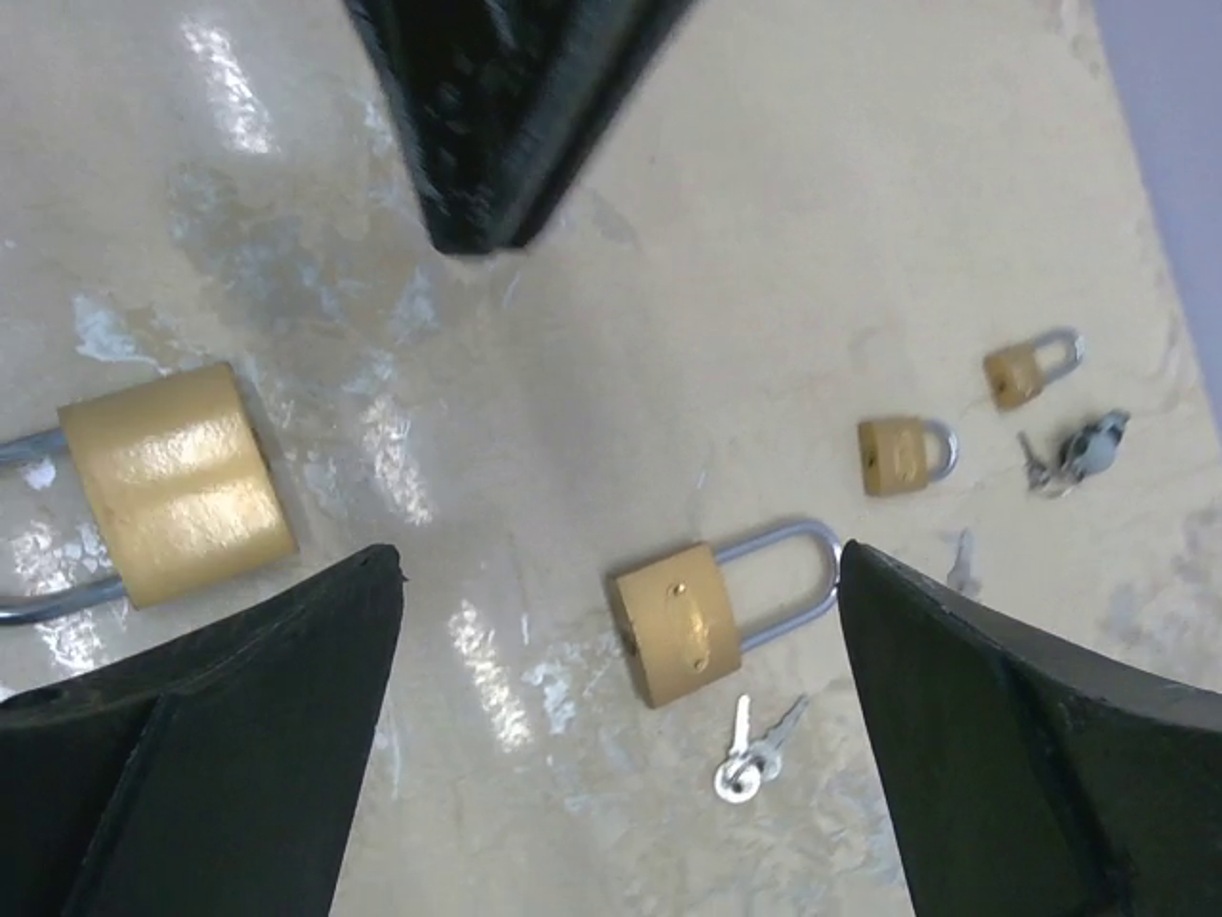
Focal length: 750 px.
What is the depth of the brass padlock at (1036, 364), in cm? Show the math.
Real size ~ 2.7 cm
Endpoints: (1027, 341), (1045, 387)
Apparent size = sqrt((1045 - 1027)**2 + (387 - 341)**2) = 49 px
Depth = focal length * real size / apparent size = 750 * 2.7 / 49 = 41.3 cm
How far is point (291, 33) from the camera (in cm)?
26.7
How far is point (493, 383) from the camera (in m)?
0.294
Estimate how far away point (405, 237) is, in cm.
28.2
